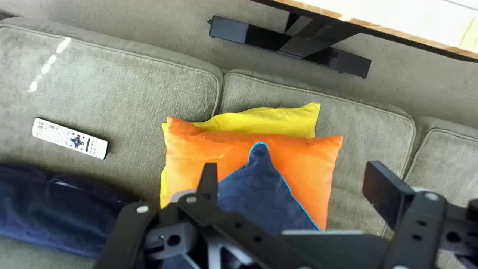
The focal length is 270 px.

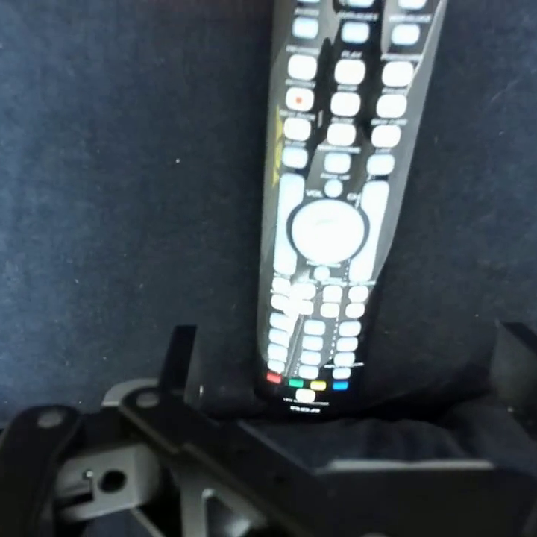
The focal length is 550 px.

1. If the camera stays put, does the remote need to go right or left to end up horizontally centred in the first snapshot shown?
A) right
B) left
A)
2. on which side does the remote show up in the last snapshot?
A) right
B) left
A)
